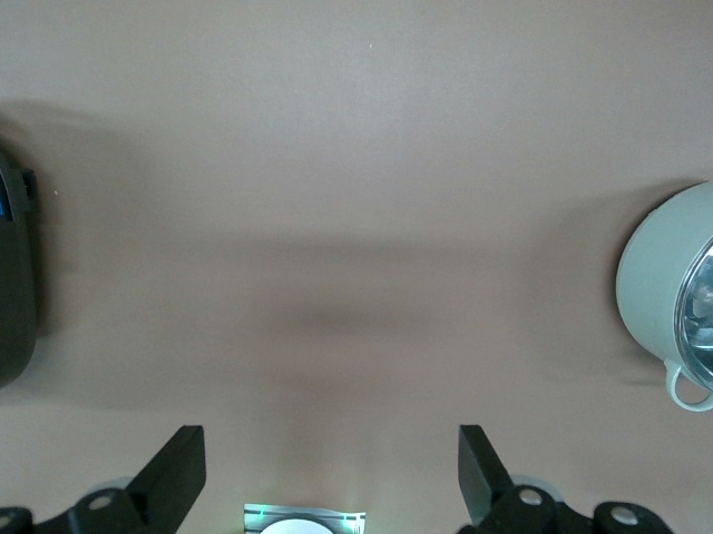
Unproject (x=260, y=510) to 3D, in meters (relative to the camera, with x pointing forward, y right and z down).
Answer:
(0.687, -0.160, 0.383)

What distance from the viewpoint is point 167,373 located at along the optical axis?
24.66 inches

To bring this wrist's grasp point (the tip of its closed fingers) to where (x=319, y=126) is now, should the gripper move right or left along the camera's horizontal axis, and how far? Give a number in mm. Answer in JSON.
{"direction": "left", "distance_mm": 39}

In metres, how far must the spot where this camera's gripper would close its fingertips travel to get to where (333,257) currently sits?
0.42

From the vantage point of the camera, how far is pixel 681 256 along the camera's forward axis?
1.513ft

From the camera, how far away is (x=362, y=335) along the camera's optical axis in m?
0.61

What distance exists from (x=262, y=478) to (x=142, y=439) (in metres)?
0.20

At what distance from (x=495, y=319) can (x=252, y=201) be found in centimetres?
36.3

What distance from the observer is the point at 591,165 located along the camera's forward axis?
53.4 cm

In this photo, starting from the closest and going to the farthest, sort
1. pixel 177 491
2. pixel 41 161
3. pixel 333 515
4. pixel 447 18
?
pixel 177 491, pixel 447 18, pixel 41 161, pixel 333 515

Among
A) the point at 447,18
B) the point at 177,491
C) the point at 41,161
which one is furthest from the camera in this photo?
the point at 41,161

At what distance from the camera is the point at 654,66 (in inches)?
19.70

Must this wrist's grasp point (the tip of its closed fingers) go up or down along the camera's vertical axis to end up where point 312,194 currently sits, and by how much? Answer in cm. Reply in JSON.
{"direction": "up", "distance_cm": 16.1}

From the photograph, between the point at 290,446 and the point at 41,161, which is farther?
the point at 290,446

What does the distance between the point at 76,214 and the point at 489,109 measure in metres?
0.54

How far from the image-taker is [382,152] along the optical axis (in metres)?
0.53

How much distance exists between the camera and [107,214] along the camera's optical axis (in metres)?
0.56

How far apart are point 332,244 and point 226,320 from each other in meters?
0.19

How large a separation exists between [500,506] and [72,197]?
622 millimetres

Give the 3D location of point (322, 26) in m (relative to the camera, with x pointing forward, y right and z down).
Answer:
(0.491, -0.043, -0.282)

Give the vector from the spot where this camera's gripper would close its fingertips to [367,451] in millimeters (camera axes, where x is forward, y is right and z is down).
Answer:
(500, 21, 215)

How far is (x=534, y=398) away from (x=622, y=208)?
29.3 centimetres

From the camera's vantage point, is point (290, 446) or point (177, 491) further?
point (290, 446)

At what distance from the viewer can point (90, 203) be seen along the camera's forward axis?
0.55 metres

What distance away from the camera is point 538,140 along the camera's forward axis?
1.727ft

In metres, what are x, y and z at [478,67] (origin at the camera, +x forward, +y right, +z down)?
(0.503, 0.139, -0.240)

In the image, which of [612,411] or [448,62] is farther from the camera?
[612,411]
